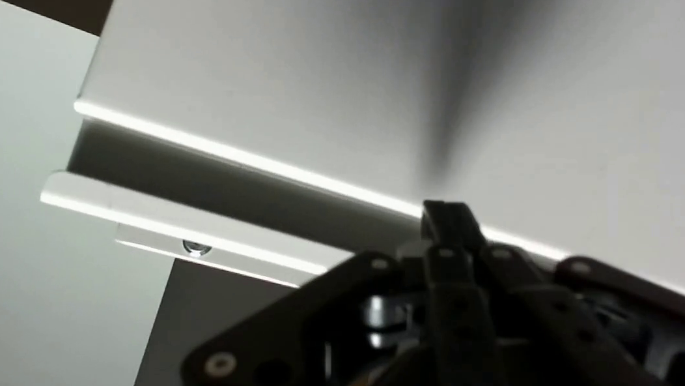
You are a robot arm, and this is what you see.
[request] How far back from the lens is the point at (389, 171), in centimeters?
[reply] It's roughly 19.0 cm from the lens.
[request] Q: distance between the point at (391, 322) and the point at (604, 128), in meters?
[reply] My estimate is 0.143 m.
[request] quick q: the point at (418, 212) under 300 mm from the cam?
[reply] yes
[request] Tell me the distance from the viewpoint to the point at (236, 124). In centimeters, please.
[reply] I'd say 18.3 cm.
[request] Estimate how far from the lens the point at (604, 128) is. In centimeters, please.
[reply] I'd estimate 20.5 cm.
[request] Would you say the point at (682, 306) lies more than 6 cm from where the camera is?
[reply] yes
